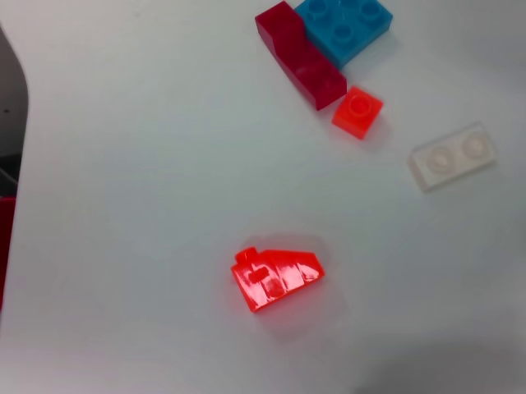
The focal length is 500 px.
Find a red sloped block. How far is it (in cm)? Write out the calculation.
Location: (275, 277)
Opposite edges: (239, 286), (306, 252)
Apparent size = sqrt((306 - 239)^2 + (286 - 252)^2) = 75 px
Real size: about 3.0 cm
Depth = focal length * real size / apparent size = 500 * 3.0 / 75 = 20.0 cm
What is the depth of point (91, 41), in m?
0.23
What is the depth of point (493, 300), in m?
0.20
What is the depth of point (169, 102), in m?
0.22
